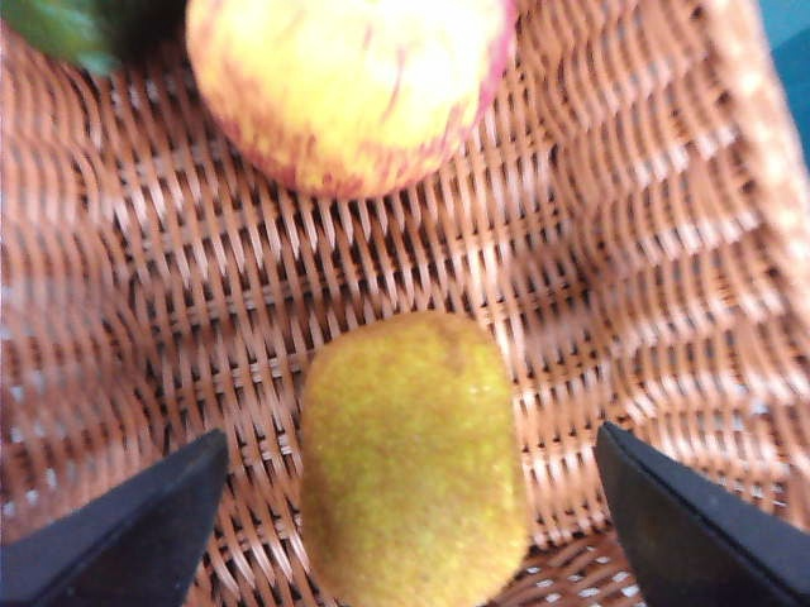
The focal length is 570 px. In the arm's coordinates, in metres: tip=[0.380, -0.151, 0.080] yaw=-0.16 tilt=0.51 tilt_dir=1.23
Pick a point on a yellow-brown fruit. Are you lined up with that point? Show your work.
Yellow-brown fruit: pixel (413, 462)
Where the gripper would land: (419, 442)
Error right in the image ≈ -0.002 m
Error up in the image ≈ -0.003 m
Image right, in the arm's axes = (cos(yaw), sin(yaw)) = (cos(-0.16), sin(-0.16)) = (0.987, -0.159)
Image up, in the arm's axes = (-sin(yaw), cos(yaw)) = (0.159, 0.987)
Move = error right × image right + error up × image up = -0.002 × (0.987, -0.159) + (-0.003) × (0.159, 0.987) = (-0.002, -0.003) m
Goal = tip + move = (0.380, -0.151) + (-0.002, -0.003) = (0.378, -0.154) m
Distance to move = √((-0.002)² + (-0.003)²) = 0.004 m
Lined up (within 0.02 m)? 0.004 < 0.02, so yes
